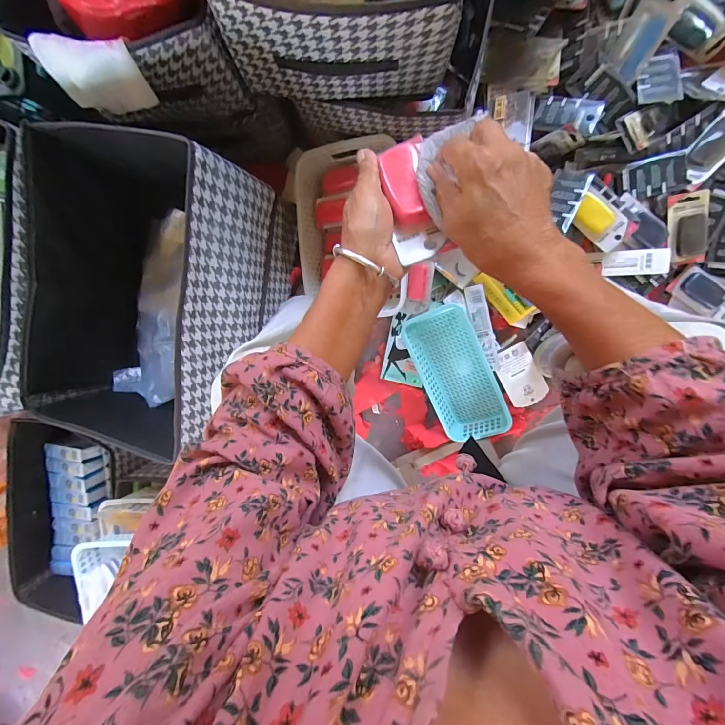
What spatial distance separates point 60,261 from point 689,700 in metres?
0.767

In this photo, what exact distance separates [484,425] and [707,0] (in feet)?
2.442

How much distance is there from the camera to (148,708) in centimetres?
12.7

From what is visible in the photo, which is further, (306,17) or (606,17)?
(606,17)

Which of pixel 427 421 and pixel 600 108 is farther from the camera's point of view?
pixel 427 421

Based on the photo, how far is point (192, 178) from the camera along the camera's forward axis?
1.353 feet

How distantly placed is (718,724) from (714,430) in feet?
0.460

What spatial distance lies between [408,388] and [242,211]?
460mm

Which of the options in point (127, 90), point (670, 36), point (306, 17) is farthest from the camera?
point (670, 36)

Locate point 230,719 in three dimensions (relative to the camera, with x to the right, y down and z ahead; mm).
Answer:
(-49, 132, 130)

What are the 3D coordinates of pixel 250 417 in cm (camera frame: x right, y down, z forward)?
(-8.5, 4.2, 26.8)

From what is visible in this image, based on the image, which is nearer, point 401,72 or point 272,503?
point 272,503

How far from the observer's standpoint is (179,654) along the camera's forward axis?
141 mm

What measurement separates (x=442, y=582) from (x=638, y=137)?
0.715 meters

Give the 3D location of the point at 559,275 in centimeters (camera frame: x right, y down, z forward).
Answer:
(12.9, -5.7, 22.9)

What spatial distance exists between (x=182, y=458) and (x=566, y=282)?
31.0cm

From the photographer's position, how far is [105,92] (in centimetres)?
47.4

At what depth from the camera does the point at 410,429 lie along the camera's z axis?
0.768 m

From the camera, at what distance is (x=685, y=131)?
1.800 feet

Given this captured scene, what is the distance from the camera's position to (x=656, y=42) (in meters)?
0.529

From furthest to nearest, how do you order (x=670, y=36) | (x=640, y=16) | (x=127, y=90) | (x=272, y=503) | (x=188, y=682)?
(x=670, y=36) > (x=640, y=16) > (x=127, y=90) > (x=272, y=503) > (x=188, y=682)

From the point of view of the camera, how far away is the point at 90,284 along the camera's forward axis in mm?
584

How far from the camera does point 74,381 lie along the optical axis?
0.610 metres
